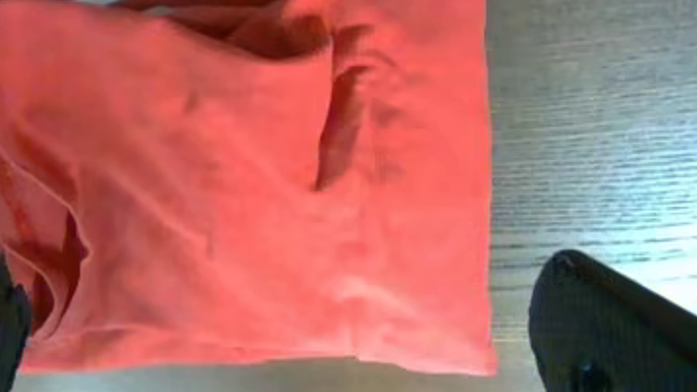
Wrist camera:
**How far off is point x=327, y=272 from whoever took this picture?
Options: 48.2 cm | 24.3 cm**
24.3 cm

**How far does the camera sit from point x=637, y=336?
Options: 5.3 cm | 20.0 cm | 8.2 cm | 12.8 cm**
8.2 cm

**Give me the range from the camera to point x=289, y=328.
Options: 5.6 cm | 9.3 cm | 15.4 cm | 25.3 cm**
25.3 cm

**please estimate depth for point x=588, y=217
Options: 103.5 cm | 26.6 cm | 65.8 cm | 41.8 cm**
26.6 cm

**Out of point x=204, y=71 and point x=217, y=328, which is closer in?
Options: point x=204, y=71 | point x=217, y=328**
point x=204, y=71

